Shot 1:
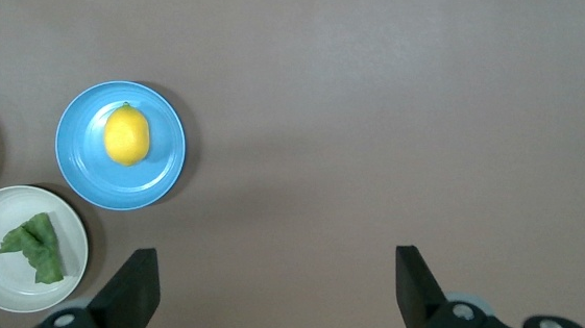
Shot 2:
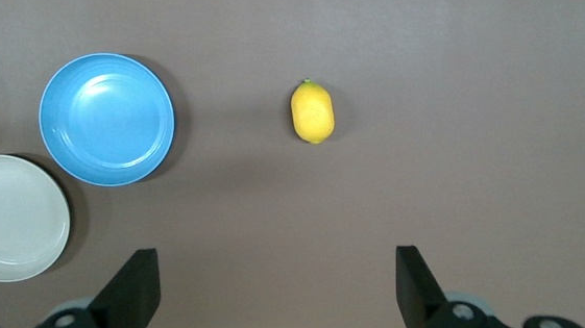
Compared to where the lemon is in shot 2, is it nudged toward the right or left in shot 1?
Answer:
Left.
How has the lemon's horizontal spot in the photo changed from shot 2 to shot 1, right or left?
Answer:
Left.
